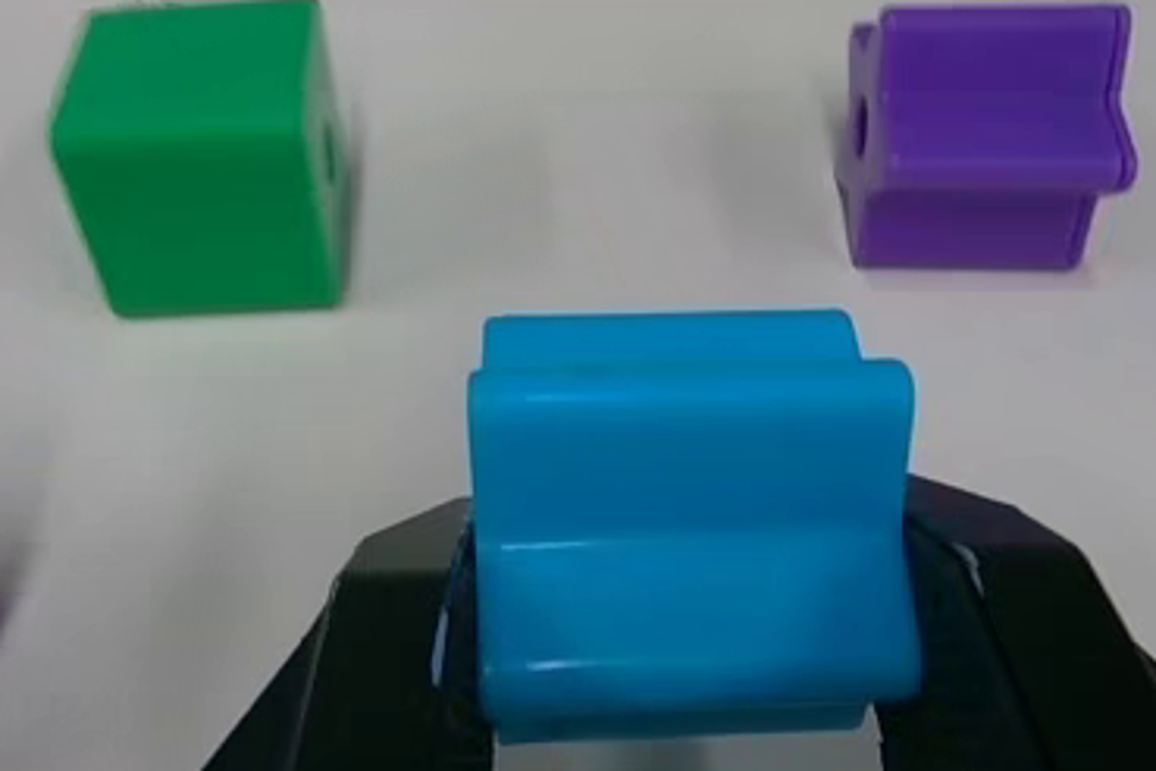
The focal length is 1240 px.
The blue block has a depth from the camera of 3.4 inches.
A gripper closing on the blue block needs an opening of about 1.2 inches.
